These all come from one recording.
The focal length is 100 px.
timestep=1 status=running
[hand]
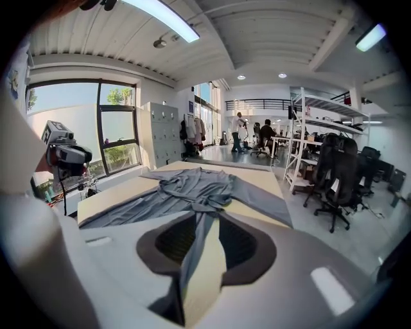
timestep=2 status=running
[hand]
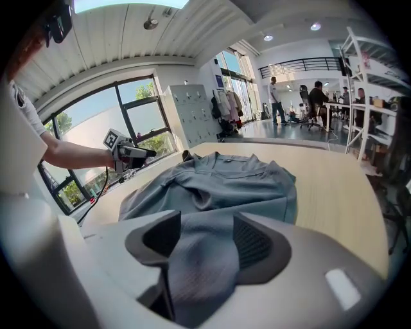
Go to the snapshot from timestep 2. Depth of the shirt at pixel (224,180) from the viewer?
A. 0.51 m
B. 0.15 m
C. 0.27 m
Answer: C. 0.27 m
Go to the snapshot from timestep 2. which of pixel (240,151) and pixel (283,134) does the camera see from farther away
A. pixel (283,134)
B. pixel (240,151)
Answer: A. pixel (283,134)
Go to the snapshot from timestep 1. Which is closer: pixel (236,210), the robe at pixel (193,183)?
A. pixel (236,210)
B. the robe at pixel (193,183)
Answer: A. pixel (236,210)
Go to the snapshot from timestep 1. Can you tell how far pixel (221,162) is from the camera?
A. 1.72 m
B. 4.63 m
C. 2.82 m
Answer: C. 2.82 m
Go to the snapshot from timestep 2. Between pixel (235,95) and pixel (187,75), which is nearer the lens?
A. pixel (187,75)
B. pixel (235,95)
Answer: A. pixel (187,75)
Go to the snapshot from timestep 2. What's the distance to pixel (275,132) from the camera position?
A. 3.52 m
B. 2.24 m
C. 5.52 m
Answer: B. 2.24 m
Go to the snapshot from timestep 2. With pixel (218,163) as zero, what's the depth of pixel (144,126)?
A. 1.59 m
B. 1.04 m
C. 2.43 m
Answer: A. 1.59 m
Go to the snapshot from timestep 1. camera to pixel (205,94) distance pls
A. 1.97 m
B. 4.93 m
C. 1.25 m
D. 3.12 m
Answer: B. 4.93 m
